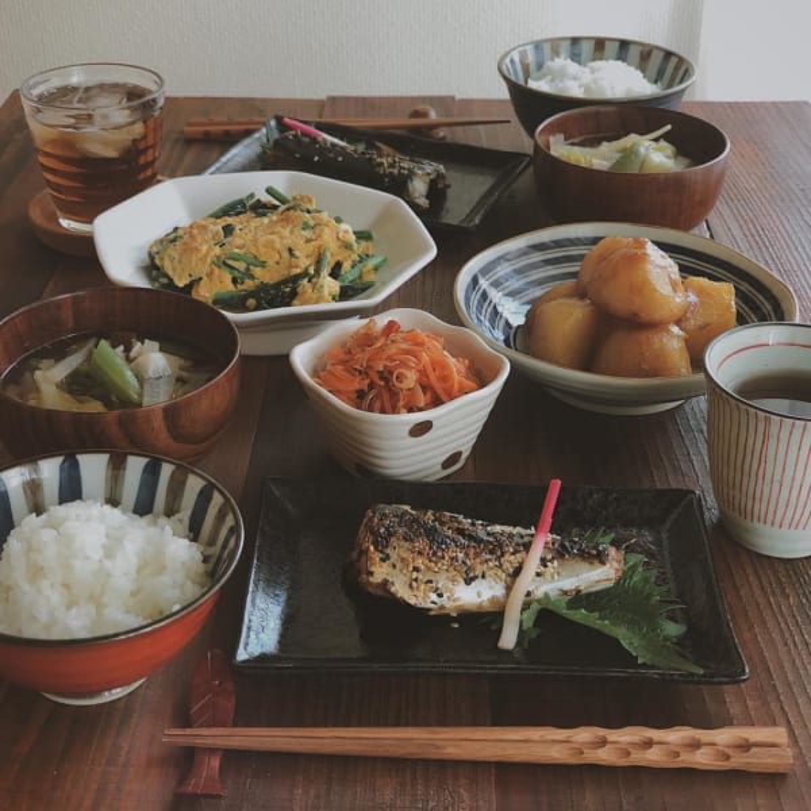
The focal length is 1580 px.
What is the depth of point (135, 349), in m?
0.740
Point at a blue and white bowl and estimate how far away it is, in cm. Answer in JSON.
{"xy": [560, 261], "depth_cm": 85.5}
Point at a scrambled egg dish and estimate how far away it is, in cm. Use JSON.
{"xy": [265, 256], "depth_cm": 83.6}
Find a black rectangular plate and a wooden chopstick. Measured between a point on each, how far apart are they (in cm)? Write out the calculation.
Black rectangular plate: at (421, 641), depth: about 64.4 cm
Wooden chopstick: at (525, 748), depth: about 60.3 cm
Difference across the image: about 5.2 cm
Depth difference = 64.4 - 60.3 = 4.1 cm
Distance = sqrt(difference across the image^2 + depth difference^2) = sqrt(5.2^2 + 4.1^2) = 6.6 cm
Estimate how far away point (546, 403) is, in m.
0.800
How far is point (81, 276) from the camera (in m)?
0.896
